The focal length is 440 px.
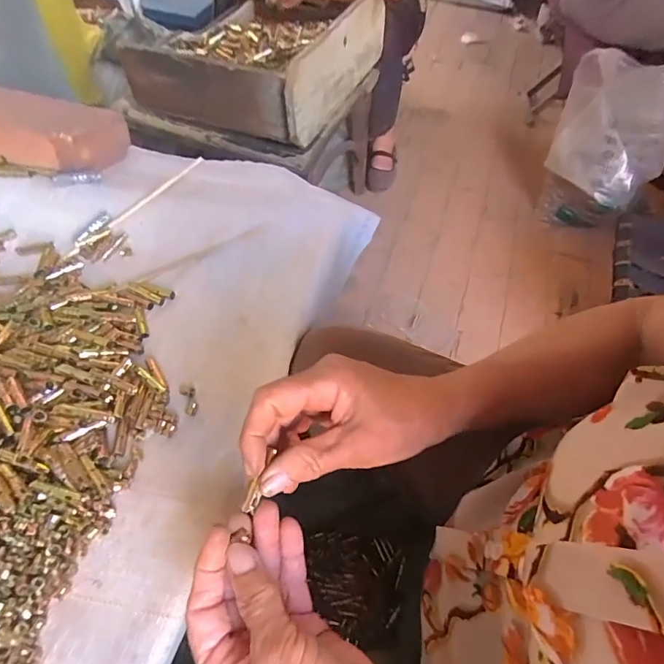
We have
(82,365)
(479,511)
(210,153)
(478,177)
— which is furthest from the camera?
(478,177)

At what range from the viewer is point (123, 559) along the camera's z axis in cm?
31.9

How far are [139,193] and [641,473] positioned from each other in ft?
1.884

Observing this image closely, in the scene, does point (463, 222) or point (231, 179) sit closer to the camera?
point (231, 179)

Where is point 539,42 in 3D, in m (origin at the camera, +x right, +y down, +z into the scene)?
(0.977, -1.338, 2.152)

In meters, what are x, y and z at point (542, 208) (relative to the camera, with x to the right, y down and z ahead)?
(0.687, -0.395, 1.443)

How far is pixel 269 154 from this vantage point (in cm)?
90.0

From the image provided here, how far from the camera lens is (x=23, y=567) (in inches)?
12.00

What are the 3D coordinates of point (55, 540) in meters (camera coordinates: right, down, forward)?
(-0.200, 0.153, 0.320)

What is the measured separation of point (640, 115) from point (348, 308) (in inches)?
35.61

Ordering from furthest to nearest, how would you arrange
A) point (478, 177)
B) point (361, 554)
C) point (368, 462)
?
point (478, 177) > point (361, 554) > point (368, 462)

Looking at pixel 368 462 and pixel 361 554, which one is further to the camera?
pixel 361 554

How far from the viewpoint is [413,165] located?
149.6cm

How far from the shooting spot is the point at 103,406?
378 millimetres

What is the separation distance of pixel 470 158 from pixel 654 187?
65.7 cm

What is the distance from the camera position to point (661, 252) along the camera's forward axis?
977 millimetres

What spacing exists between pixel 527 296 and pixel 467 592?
1.391 metres

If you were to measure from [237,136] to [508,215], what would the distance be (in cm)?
93.4

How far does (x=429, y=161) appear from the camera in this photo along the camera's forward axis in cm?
150.3

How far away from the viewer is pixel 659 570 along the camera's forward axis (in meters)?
0.153

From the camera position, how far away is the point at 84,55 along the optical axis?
3.976ft

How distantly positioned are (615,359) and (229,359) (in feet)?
1.070

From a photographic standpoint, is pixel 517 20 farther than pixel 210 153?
Yes
